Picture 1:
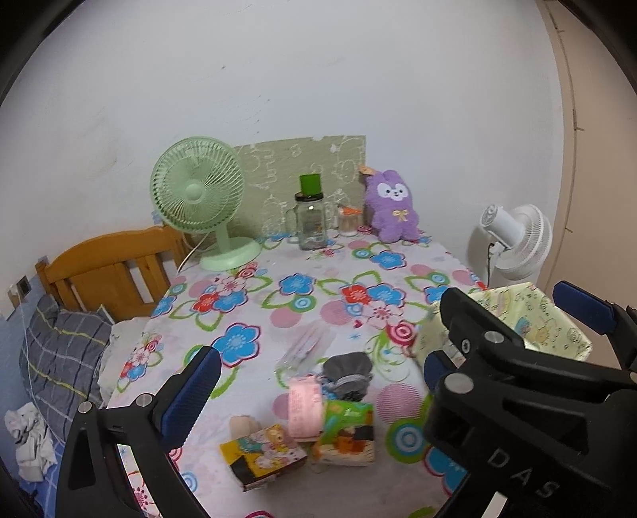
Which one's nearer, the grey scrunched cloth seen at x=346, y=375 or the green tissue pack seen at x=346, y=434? the green tissue pack
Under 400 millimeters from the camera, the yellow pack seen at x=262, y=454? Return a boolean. true
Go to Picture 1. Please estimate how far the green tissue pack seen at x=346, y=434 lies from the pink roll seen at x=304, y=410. around 64 millimeters
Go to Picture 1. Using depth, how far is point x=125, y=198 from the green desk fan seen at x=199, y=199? around 429 millimeters
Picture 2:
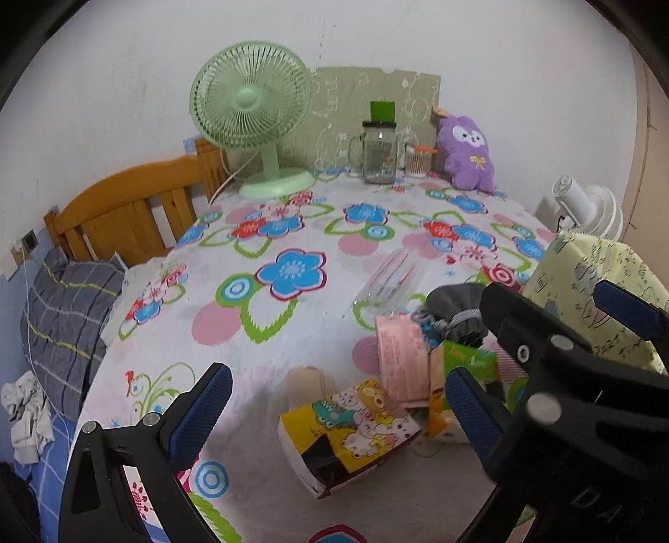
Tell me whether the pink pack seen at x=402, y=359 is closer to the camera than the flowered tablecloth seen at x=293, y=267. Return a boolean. true
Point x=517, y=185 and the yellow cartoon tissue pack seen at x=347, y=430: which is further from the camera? point x=517, y=185
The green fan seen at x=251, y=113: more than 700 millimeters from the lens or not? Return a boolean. false
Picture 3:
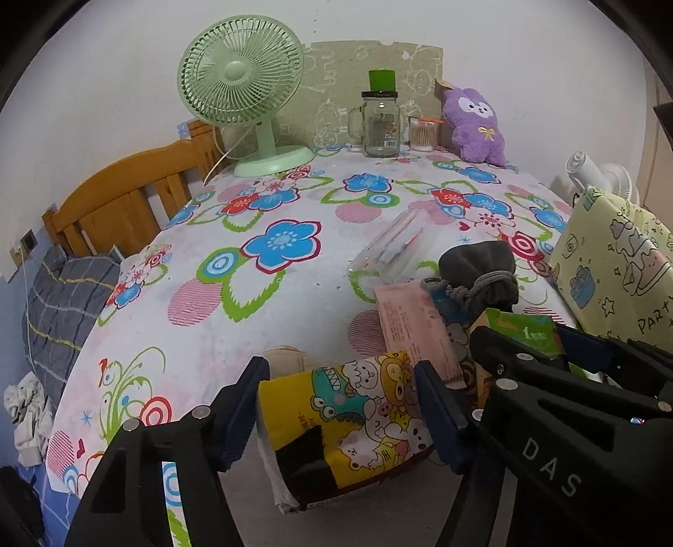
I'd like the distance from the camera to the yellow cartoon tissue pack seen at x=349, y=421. around 87 millimeters
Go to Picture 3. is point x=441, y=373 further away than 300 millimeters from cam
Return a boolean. false
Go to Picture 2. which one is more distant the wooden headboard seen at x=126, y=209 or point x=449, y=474 the wooden headboard seen at x=126, y=209
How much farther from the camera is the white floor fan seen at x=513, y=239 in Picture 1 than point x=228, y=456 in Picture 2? 490 millimeters
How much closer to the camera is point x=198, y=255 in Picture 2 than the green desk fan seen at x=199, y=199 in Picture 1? 97 millimeters
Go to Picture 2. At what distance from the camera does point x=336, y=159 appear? around 604 millimeters
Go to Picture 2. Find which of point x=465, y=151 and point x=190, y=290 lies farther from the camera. point x=465, y=151
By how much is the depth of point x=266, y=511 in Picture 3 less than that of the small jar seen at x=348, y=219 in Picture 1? 561 millimeters
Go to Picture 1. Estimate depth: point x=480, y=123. around 597 millimeters
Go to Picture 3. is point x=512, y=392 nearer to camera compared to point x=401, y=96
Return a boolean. true
